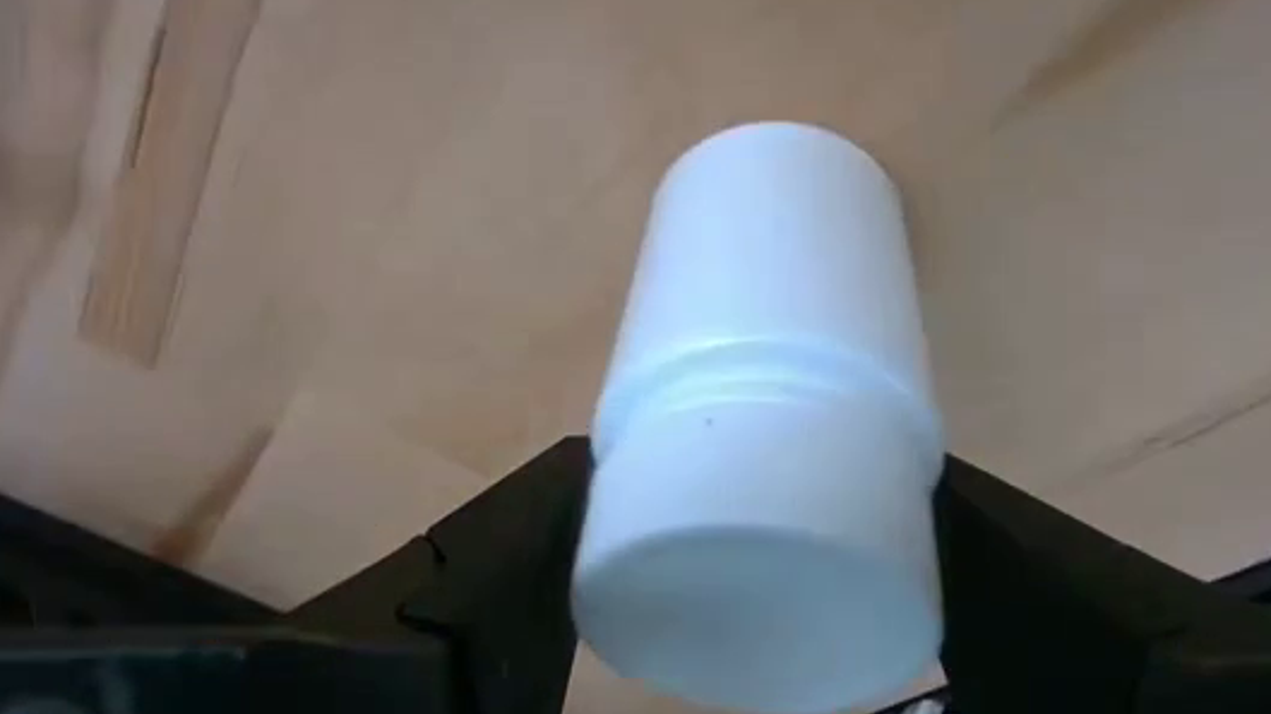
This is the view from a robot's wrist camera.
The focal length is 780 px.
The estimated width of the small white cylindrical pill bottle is 40 mm.
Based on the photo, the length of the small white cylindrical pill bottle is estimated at 78 mm.
